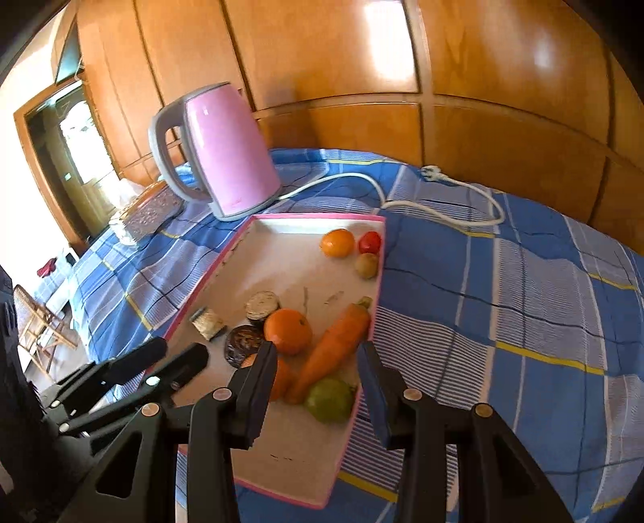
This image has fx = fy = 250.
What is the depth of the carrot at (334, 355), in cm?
19.4
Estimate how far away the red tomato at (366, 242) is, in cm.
27.1
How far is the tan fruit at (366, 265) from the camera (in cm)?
26.0
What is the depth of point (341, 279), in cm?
26.1
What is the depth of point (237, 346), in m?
0.197
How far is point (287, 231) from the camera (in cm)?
33.5
